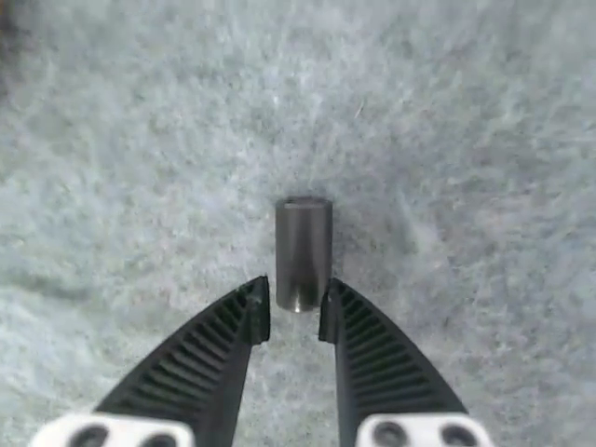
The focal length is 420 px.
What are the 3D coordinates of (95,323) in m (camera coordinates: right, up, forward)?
(-0.073, -0.034, 0.145)

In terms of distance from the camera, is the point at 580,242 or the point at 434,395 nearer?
the point at 434,395

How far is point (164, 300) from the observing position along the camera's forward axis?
0.144 m

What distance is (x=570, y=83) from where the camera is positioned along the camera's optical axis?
130mm

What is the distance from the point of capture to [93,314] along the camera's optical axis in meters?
0.145

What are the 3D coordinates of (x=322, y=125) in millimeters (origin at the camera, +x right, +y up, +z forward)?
(5, 32, 134)

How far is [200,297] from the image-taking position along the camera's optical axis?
144 millimetres

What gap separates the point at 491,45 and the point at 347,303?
9.0cm

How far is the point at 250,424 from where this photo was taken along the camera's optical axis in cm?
15.0

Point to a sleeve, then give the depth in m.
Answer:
(304,243), 0.123 m

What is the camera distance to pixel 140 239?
0.141 meters

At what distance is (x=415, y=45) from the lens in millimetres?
130

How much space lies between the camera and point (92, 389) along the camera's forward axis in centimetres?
14.9

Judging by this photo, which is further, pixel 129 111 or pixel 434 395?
pixel 129 111

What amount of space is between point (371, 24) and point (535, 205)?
0.254ft

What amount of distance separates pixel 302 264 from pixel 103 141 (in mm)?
76

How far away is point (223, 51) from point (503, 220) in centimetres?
10.4
